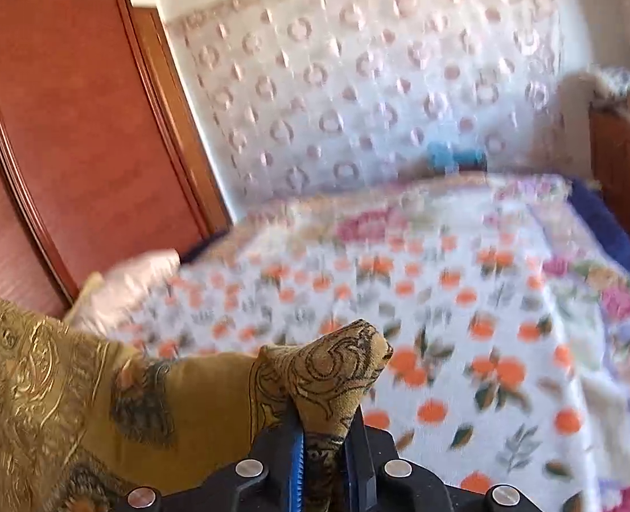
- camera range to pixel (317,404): 91 mm
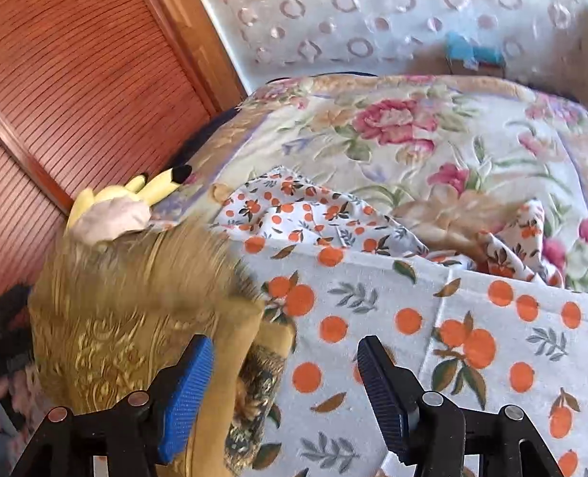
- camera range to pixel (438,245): 449 mm
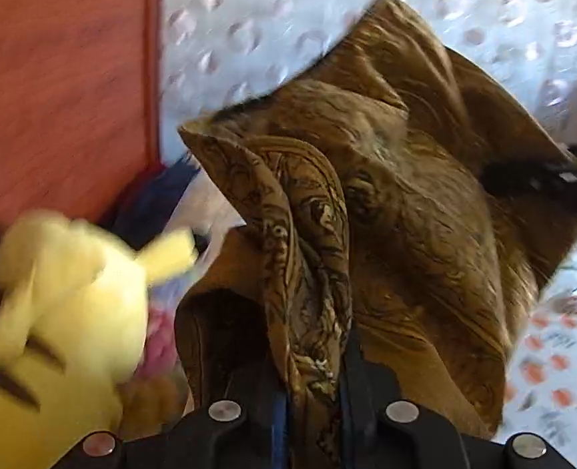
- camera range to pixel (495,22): 1552 mm
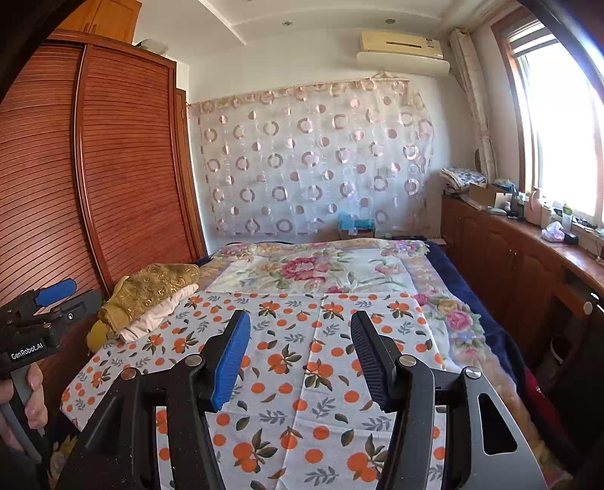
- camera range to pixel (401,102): 1571 mm
